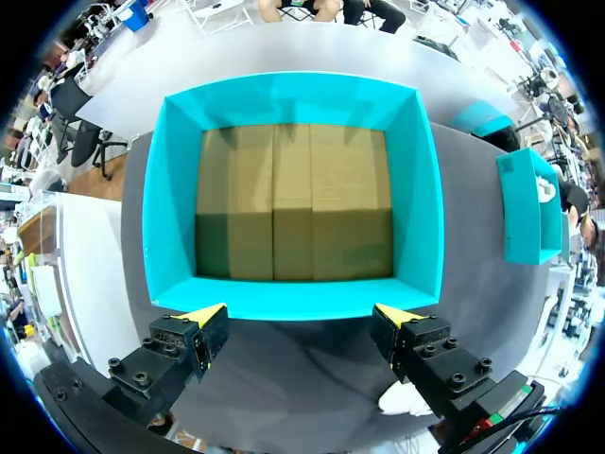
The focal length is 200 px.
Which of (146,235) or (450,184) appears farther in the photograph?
(450,184)

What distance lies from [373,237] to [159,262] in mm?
339

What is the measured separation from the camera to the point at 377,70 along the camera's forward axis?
0.675m

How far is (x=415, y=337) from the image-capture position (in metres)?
0.059

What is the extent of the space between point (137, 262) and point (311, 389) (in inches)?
18.81

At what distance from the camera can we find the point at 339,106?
27.2 cm

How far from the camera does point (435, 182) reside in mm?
201

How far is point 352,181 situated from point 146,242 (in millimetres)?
330

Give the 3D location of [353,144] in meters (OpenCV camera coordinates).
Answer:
(0.094, -0.158, 0.331)

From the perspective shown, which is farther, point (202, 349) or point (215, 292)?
point (215, 292)

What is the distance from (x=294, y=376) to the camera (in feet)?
1.111

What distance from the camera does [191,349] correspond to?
61mm

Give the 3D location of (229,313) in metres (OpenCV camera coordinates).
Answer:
(-0.078, 0.089, 0.195)

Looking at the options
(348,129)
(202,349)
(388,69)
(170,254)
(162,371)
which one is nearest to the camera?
(162,371)

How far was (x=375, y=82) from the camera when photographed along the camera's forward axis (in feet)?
0.669

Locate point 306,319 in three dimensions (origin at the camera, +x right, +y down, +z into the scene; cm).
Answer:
(0.6, 9.2, 19.6)

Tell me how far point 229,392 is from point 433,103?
5.324 ft

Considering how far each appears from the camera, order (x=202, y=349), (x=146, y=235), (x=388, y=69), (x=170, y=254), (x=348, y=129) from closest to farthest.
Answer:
(x=202, y=349) → (x=146, y=235) → (x=170, y=254) → (x=348, y=129) → (x=388, y=69)

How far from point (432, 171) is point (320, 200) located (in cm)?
18.5

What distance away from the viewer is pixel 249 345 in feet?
1.108

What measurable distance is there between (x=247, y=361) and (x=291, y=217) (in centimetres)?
30.6

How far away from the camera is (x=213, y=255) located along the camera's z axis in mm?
330
